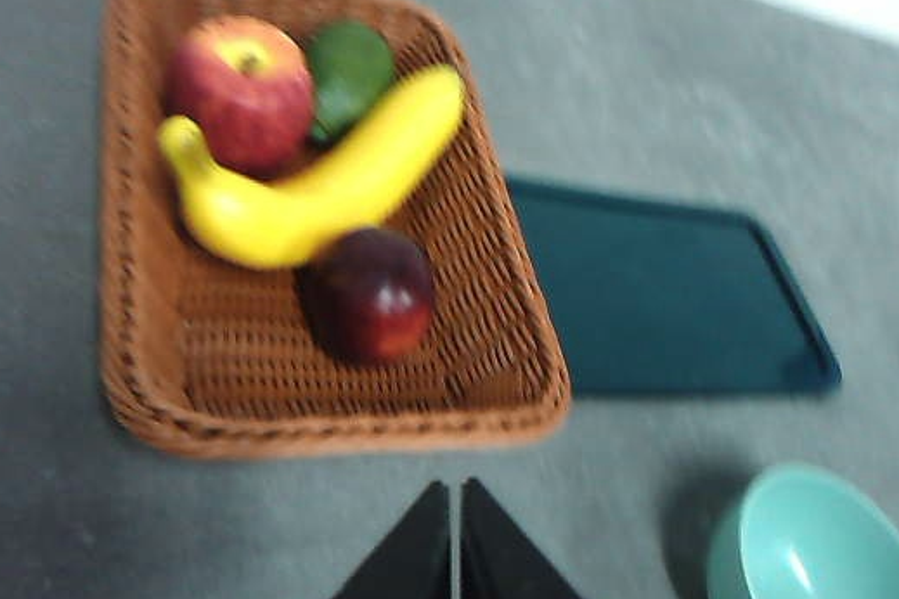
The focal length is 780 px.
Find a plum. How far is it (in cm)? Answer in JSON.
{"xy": [375, 291], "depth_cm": 34.0}
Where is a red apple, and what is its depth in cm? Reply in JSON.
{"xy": [234, 89], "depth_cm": 35.7}
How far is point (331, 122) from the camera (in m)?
0.415
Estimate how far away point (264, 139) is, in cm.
36.9
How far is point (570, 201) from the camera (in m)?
0.536
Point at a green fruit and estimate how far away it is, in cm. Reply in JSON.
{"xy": [350, 71], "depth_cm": 41.6}
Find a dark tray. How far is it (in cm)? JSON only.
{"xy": [669, 295], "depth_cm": 52.5}
